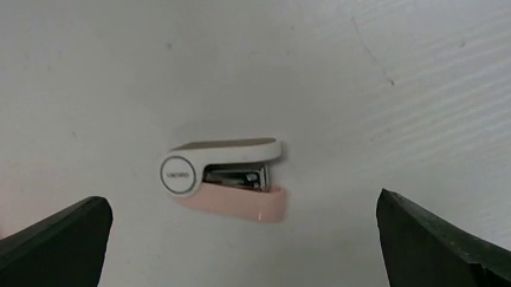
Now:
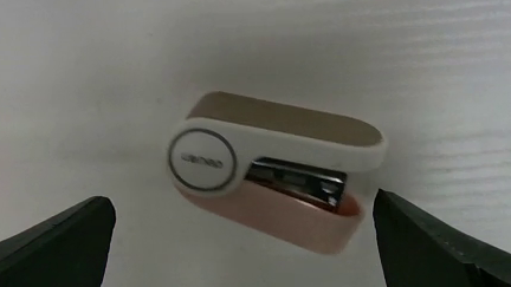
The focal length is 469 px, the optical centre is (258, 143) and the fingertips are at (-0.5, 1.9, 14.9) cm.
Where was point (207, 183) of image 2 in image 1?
[182, 188]
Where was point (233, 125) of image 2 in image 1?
[190, 150]
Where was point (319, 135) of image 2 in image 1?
[237, 144]
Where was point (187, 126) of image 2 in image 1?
[167, 156]
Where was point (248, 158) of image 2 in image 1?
[201, 168]
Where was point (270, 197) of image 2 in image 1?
[220, 191]
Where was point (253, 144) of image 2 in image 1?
[202, 158]
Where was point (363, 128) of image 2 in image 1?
[268, 139]
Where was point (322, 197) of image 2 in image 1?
[250, 184]
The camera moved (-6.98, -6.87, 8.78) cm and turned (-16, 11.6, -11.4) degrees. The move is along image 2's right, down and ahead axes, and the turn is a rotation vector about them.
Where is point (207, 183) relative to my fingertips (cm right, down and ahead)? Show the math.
In image 1: (182, 188)
Lens distortion: small
Corrected for the turn = (182, 188) rotated by (16, -11.6, 11.4) degrees = (83, 28)
Shift in y = 28 − 183 = -155 px
Pixels from centre = 28 − 143 = -115 px
Depth = (focal length × move down − pixels from centre × move ahead) ÷ shift = (469 × (-6.87) − (-115) × 8.78) ÷ (-155) = (-3222.03 − (-1009.7)) ÷ (-155) = -2212.33 ÷ (-155) = 14.3 cm
Right of the camera = (x − centre x) × depth ÷ focal length = (207 − 258) × 14.3 ÷ 469 = -1.6 cm
Down from the camera = (y − centre y) × depth ÷ focal length = (183 − 143) × 14.3 ÷ 469 = 1.2 cm
From the fingertips = (right, down, depth) − fingertips = (-1.6, 1.2, 14.3) − (-0.5, 1.9, 14.9) = (-1.1, -0.7, -0.6) cm
Between the fingers? yes
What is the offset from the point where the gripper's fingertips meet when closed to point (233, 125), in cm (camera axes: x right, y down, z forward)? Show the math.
In image 1: (190, 150)
Lens distortion: small
Corrected for the turn = (190, 150) rotated by (16, -11.6, 11.4) degrees = (98, -12)
Shift in y = -12 − 125 = -137 px
Pixels from centre = -12 − 143 = -155 px
Depth = (focal length × move down − pixels from centre × move ahead) ÷ shift = (469 × (-6.87) − (-155) × 8.78) ÷ (-137) = (-3222.03 − (-1360.9)) ÷ (-137) = -1861.13 ÷ (-137) = 13.6 cm
Right of the camera = (x − centre x) × depth ÷ focal length = (233 − 258) × 13.6 ÷ 469 = -0.7 cm
Down from the camera = (y − centre y) × depth ÷ focal length = (125 − 143) × 13.6 ÷ 469 = -0.5 cm
From the fingertips = (right, down, depth) − fingertips = (-0.7, -0.5, 13.6) − (-0.5, 1.9, 14.9) = (-0.2, -2.4, -1.3) cm
Between the fingers? no
